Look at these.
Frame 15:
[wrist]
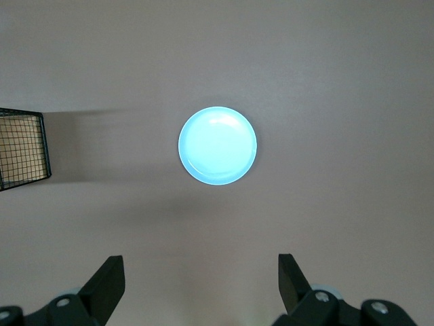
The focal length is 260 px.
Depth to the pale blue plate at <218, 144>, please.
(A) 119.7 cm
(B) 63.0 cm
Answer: (B)
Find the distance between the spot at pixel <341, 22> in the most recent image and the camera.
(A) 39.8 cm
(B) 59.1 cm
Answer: (B)
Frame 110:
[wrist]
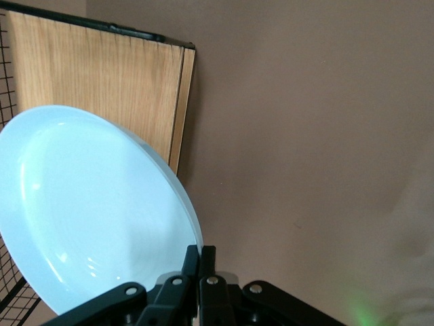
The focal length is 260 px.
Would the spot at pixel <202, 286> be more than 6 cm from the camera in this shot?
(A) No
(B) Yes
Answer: (B)
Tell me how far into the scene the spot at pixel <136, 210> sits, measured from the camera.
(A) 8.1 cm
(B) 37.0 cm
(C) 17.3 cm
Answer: (C)
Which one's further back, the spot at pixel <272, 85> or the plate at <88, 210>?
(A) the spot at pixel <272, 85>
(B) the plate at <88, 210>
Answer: (A)
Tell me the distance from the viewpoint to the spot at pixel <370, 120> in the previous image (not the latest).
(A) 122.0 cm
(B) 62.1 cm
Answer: (B)
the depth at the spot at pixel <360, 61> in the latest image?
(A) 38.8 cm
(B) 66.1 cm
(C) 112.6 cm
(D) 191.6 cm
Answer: (A)
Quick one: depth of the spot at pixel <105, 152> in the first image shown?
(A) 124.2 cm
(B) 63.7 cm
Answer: (B)
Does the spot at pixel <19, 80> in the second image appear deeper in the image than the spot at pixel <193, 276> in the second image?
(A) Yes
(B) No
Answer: (A)
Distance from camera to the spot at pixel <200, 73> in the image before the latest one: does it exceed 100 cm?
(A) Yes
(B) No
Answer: (B)
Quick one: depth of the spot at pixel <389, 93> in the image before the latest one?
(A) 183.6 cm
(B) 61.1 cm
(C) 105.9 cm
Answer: (B)
